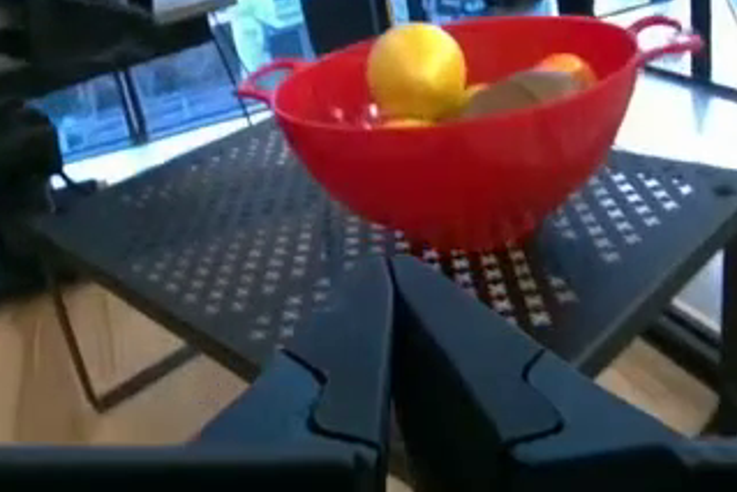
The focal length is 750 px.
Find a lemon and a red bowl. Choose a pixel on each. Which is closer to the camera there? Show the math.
Lemon: at (417, 61), depth ≈ 31.4 cm
Red bowl: at (463, 181), depth ≈ 26.0 cm
Depths: 26.0 < 31.4
Closer to the camera: red bowl
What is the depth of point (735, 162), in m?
2.457
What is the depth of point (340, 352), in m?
0.073
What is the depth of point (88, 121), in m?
3.602
